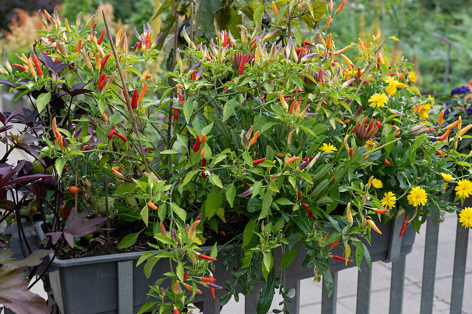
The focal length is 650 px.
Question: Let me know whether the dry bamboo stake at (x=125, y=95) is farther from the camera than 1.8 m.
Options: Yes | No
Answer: No

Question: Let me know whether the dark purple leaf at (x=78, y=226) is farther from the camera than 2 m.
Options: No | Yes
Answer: No

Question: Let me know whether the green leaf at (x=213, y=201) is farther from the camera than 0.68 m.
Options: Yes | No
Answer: Yes

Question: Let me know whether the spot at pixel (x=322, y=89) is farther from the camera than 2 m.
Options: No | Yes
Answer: No

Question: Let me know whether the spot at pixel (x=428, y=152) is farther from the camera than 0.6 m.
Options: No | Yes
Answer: Yes

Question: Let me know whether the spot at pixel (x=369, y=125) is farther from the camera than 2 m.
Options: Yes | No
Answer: No

